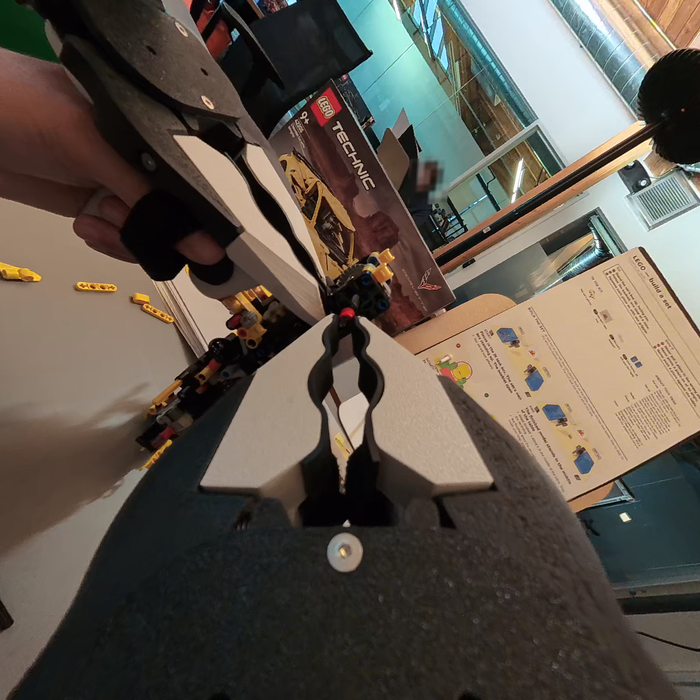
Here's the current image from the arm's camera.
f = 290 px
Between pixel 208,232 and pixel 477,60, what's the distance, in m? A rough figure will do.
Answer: 5.10
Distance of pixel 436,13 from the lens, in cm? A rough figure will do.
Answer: 372
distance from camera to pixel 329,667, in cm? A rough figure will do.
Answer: 4
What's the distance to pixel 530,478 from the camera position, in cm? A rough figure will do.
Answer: 7
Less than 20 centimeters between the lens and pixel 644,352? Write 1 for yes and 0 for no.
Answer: 0
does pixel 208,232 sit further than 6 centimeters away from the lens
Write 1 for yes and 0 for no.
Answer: 1
